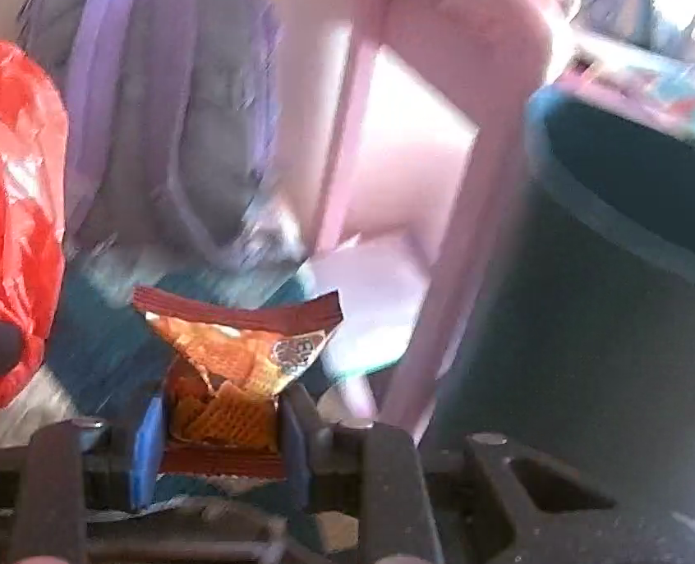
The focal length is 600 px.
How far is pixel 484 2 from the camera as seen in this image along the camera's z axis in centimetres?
48.5

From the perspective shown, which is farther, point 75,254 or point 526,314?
point 75,254

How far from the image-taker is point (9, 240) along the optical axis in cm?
17.7

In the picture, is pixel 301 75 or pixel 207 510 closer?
pixel 207 510

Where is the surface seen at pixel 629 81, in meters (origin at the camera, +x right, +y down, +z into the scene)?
(0.242, -0.159, 0.450)

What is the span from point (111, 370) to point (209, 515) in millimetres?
288

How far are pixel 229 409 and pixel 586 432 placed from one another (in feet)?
0.658

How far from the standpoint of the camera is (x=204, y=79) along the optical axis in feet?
2.329

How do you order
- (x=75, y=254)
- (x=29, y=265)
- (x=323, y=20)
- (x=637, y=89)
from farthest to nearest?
(x=323, y=20)
(x=75, y=254)
(x=637, y=89)
(x=29, y=265)

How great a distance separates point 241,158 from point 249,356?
0.650 metres

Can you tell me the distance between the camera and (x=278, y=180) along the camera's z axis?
0.999 metres

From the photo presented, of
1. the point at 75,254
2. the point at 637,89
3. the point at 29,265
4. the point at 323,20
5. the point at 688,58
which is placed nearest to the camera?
the point at 29,265

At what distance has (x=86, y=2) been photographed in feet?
2.138

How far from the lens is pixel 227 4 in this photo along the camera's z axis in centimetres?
70.8

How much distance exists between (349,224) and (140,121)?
0.452 metres

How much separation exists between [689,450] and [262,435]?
0.222 metres

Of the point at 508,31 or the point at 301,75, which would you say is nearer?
the point at 508,31

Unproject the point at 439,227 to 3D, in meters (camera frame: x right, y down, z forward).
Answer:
(0.171, -0.098, 1.117)

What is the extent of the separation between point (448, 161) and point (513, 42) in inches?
23.65

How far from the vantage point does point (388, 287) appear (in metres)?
0.953

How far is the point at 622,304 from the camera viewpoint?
0.735ft

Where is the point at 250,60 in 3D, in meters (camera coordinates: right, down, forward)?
(-0.117, -0.283, 0.733)

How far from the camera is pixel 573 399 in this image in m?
0.260
